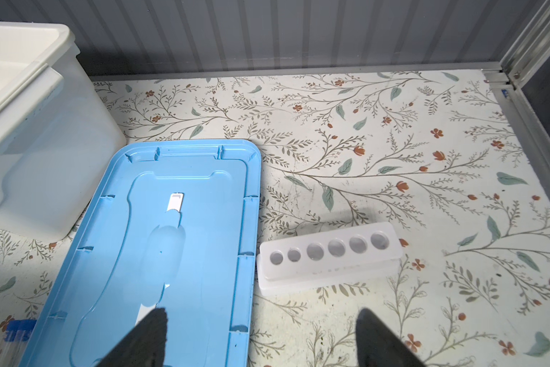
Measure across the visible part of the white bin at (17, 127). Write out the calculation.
Actual span ~ 25.0 cm
Edges: (26, 23), (26, 235)
Span in the image = 235 - 23 = 212 px
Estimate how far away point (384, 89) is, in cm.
41.5
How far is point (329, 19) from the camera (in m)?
0.42
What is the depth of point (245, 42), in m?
0.47
